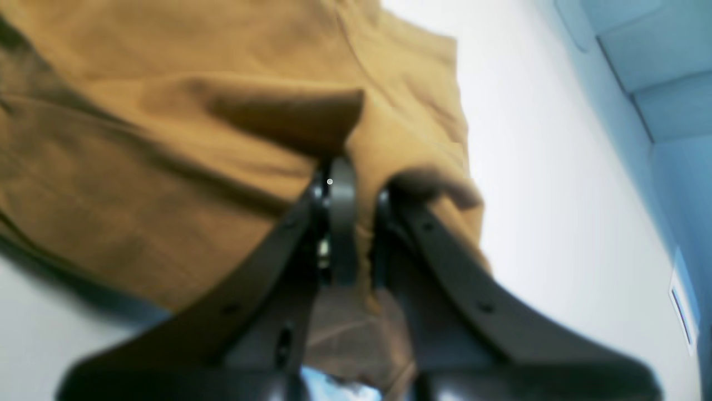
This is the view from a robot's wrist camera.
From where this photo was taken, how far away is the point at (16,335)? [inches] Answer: approx. 4.4 inches
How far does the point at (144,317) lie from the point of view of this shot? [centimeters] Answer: approx. 12.7 centimeters
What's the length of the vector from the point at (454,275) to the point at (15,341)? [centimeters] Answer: approx. 16.2 centimeters
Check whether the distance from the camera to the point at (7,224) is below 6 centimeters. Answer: nope
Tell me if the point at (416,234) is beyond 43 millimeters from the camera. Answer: yep
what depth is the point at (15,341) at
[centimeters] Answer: approx. 11.2 centimeters
